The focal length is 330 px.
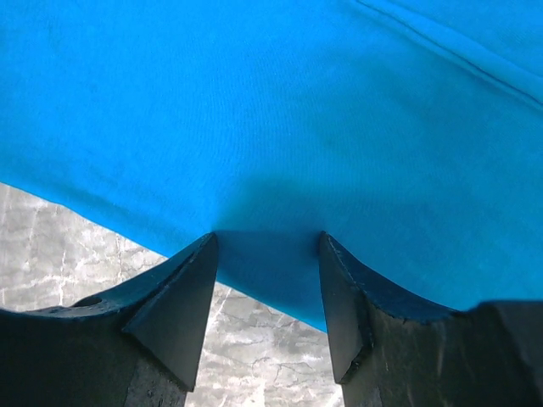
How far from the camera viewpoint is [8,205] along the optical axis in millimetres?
158

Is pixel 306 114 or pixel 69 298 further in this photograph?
pixel 69 298

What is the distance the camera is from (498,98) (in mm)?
122

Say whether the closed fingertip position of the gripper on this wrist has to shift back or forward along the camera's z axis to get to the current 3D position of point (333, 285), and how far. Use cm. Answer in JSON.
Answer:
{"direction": "back", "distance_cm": 4.2}

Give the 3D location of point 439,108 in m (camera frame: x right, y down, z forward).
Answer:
(0.061, -0.035, 0.125)

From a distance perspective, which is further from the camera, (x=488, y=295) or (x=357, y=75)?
(x=488, y=295)

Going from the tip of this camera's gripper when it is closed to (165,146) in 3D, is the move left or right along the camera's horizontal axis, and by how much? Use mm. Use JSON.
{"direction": "left", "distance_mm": 41}

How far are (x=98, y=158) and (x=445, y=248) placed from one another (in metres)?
0.155

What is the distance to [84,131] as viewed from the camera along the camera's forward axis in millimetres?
138

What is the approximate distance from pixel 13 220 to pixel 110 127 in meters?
0.076

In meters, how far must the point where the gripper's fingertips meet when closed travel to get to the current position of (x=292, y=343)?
0.059

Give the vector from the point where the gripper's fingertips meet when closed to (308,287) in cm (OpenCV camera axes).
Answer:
(1.9, 2.1, 0.5)

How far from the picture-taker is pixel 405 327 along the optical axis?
1.91 inches

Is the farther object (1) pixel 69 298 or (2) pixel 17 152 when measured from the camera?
(1) pixel 69 298

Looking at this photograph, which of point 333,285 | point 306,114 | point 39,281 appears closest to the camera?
point 333,285

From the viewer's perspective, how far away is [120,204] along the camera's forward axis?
14.9 centimetres

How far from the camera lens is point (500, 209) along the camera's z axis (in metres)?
0.136

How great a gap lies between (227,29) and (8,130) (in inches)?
4.08

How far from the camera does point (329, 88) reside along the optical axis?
0.125m

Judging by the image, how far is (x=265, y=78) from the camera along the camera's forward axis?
126mm

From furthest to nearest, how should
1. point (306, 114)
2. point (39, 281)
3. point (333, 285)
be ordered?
point (39, 281) > point (306, 114) > point (333, 285)

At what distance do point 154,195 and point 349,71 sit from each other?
9.5 cm

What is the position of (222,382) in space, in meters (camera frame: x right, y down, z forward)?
(-0.031, 0.100, 0.183)

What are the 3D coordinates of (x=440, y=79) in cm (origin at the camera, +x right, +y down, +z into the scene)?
(5.9, -4.5, 12.1)

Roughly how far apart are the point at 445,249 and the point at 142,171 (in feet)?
0.443

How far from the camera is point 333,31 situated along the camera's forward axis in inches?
4.63

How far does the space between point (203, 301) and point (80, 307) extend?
5.5cm
